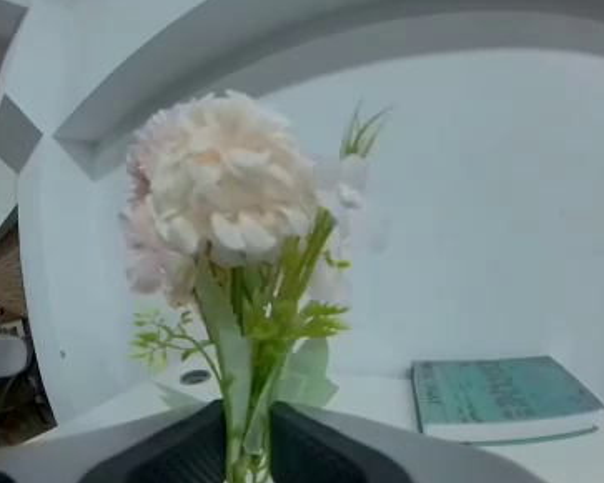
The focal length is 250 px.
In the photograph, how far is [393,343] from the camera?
1.385ft

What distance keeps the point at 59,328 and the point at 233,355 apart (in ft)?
2.835

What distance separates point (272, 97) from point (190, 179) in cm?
51.0

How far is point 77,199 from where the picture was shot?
64.9cm

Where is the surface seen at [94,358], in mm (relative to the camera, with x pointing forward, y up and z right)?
(603, -385, -693)

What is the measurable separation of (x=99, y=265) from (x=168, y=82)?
0.635m

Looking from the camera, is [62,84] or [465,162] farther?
[62,84]

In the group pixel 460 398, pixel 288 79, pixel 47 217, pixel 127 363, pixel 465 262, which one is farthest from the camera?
pixel 127 363

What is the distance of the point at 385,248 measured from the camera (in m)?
0.435

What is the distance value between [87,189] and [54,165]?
14.2 centimetres

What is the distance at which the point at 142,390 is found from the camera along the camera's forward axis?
362 millimetres

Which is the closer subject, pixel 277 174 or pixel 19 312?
pixel 277 174

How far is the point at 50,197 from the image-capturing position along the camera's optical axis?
56.3cm

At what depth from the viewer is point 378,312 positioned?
43.4 centimetres

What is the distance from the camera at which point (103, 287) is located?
69.2 cm

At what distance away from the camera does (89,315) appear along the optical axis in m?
0.622

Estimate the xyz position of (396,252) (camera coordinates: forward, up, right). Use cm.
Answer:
(42.9, -1.6, 16.1)

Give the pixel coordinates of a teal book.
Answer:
(504,395)
